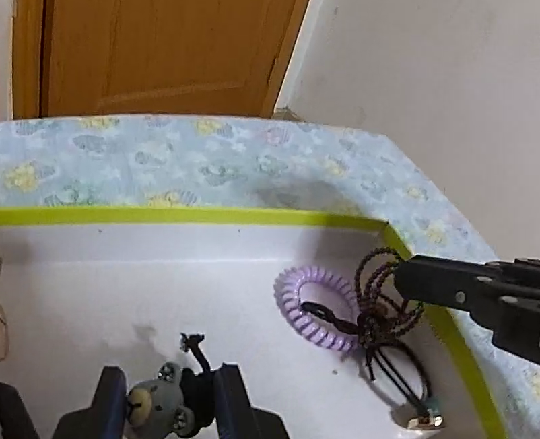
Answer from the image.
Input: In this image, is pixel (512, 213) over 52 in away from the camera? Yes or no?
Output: no
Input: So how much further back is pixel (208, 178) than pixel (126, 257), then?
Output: approx. 3.4 in
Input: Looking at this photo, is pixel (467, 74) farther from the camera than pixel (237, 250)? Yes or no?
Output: yes
